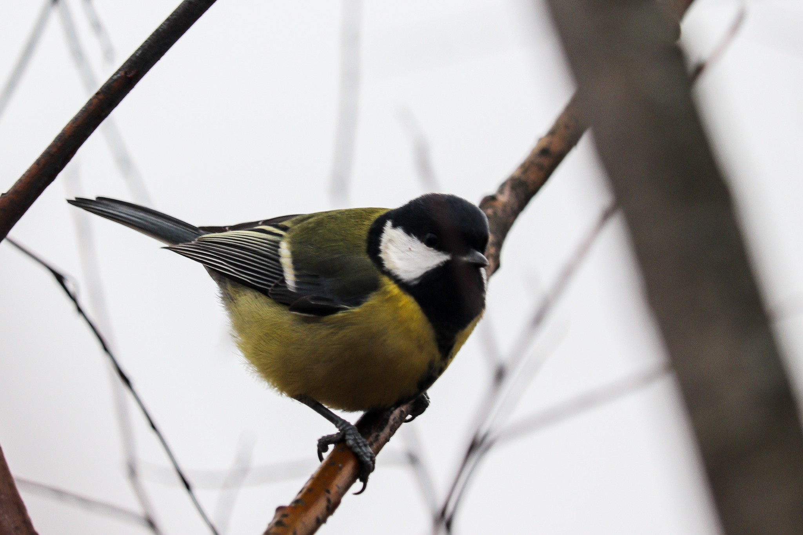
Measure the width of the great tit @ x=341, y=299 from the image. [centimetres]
6.7
